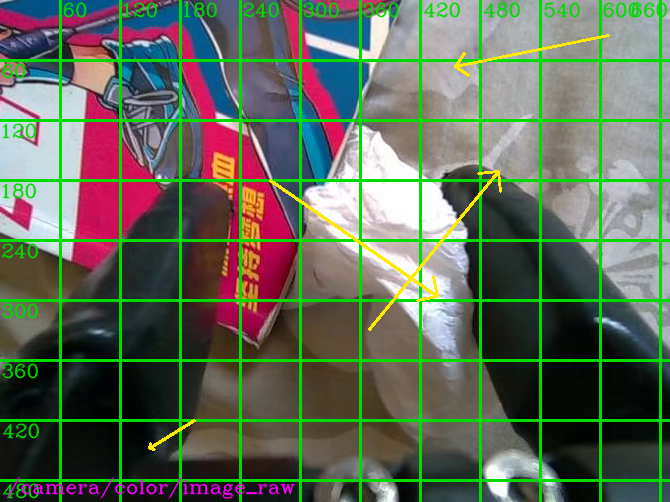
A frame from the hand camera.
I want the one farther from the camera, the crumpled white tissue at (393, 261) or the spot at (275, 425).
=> The spot at (275, 425).
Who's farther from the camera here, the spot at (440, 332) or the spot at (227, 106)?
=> The spot at (227, 106).
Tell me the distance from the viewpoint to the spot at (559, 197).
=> 4.2 inches.
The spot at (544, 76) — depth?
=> 4.4 inches.
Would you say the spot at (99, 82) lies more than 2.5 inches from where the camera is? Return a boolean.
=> True
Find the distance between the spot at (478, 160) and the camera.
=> 4.4 inches.
